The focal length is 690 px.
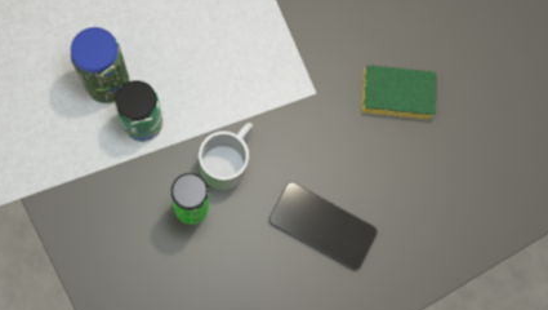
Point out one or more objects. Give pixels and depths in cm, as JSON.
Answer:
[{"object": "jar", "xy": [98, 63], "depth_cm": 97.3}]

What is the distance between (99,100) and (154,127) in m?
0.11

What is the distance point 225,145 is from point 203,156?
0.139 feet

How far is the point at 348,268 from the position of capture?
108.0 cm

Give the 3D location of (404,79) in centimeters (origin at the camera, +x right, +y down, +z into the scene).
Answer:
(20.9, -12.3, 113.7)

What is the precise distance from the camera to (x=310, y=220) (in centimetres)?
108.7

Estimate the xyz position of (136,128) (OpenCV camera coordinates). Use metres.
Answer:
(-0.207, -0.040, 1.022)

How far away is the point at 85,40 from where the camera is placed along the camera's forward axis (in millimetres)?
980

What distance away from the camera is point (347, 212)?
1.09 m

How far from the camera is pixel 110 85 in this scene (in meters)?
1.04

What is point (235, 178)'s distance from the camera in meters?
1.04

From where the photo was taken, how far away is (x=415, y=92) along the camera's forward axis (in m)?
1.13

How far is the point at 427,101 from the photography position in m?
1.13
